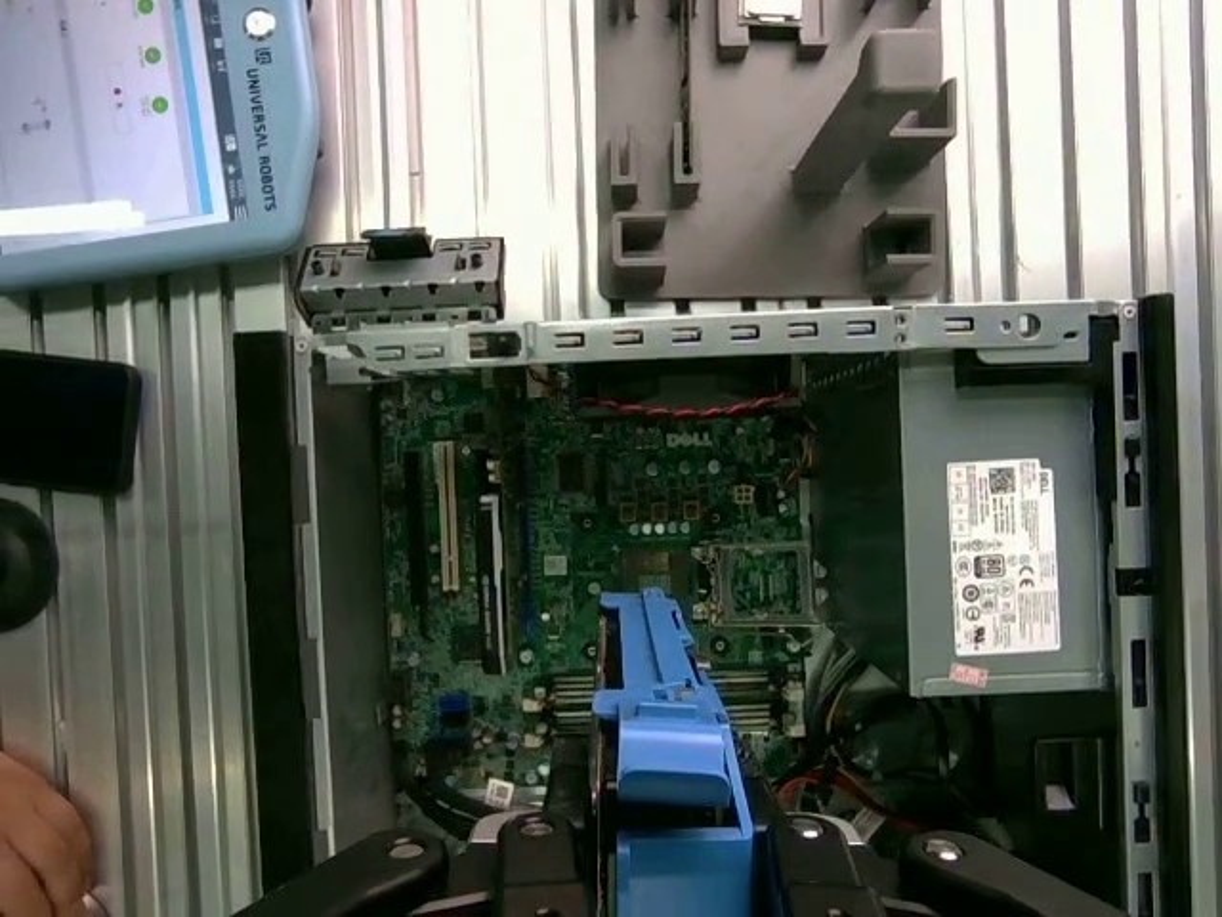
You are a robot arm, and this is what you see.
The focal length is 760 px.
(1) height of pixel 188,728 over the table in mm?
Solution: 0 millimeters
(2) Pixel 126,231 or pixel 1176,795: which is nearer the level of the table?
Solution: Pixel 126,231
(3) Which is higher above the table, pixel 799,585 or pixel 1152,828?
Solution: Pixel 1152,828
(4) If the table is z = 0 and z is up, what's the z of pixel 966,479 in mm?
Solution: 157 millimeters
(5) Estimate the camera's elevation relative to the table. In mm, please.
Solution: 458 millimeters
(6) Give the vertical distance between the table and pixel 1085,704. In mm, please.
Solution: 153 millimeters
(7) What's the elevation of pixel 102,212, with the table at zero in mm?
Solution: 26 millimeters
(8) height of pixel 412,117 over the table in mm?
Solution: 0 millimeters
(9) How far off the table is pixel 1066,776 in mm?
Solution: 155 millimeters
